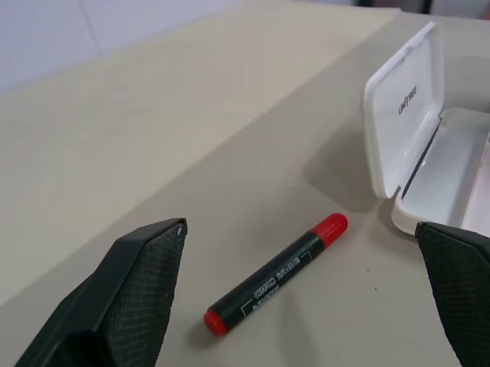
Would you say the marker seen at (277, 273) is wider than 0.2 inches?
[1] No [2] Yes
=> 2
